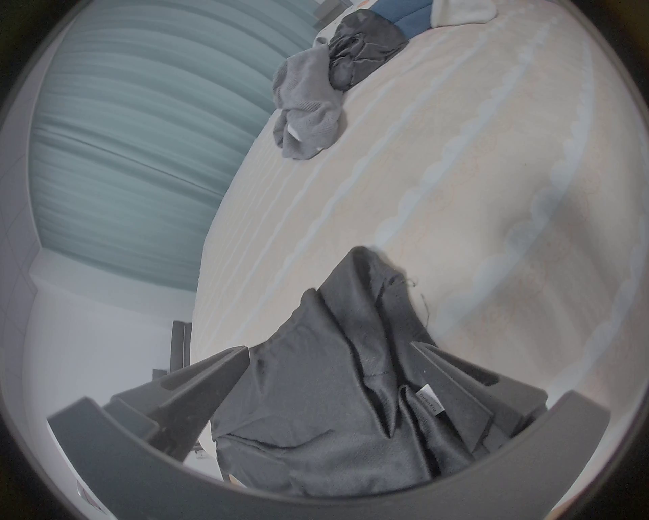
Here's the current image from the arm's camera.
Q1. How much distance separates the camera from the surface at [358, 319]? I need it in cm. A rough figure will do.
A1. The camera is 12 cm from the surface at [358, 319].

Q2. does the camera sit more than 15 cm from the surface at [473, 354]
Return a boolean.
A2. false

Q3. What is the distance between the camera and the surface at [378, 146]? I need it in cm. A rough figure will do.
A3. I'd estimate 16 cm.

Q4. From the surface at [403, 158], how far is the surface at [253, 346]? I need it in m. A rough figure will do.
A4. My estimate is 0.30 m.

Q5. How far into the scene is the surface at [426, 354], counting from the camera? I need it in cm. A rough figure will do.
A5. Roughly 7 cm from the viewpoint.

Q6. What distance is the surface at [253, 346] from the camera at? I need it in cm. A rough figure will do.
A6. Maybe 24 cm.

